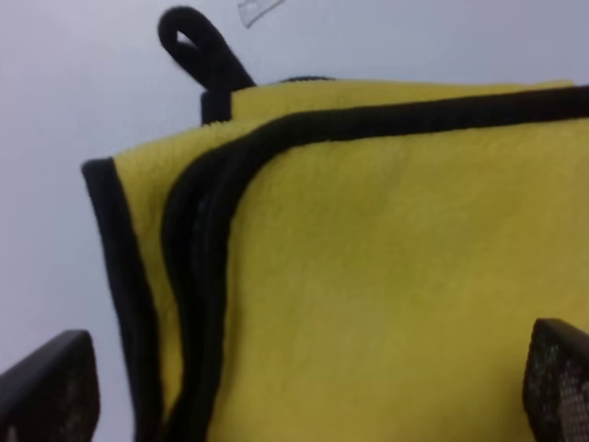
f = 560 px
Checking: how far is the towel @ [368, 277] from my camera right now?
Roughly 0.175 meters from the viewpoint.

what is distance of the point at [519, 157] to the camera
Roughly 0.174 meters.

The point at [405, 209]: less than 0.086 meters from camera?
No.

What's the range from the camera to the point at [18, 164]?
0.200 meters, roughly.

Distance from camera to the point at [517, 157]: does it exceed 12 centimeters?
Yes.

